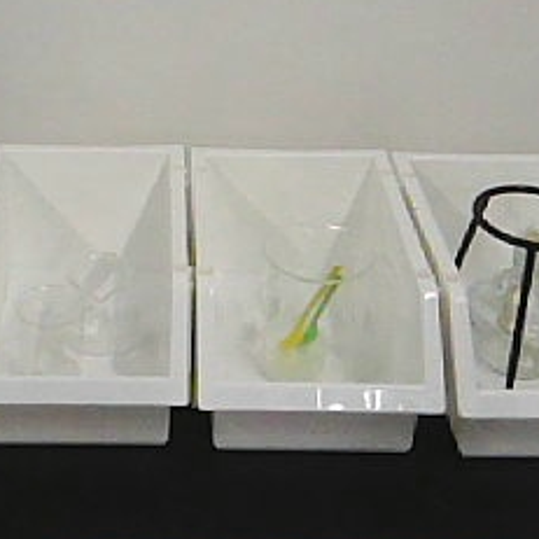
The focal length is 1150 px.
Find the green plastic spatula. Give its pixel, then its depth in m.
(309, 327), 0.827 m
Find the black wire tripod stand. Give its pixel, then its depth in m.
(486, 197), 0.895 m
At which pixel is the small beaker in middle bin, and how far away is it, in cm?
(297, 257), 91.1 cm
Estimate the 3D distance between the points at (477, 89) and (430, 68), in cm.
4.6
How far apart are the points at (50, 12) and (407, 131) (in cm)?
31.1
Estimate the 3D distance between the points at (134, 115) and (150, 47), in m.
0.061
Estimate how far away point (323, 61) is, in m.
0.933
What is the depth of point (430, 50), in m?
0.925
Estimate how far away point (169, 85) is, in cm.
94.5
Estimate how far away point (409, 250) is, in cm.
78.1
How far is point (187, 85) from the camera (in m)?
0.946
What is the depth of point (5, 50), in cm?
93.7
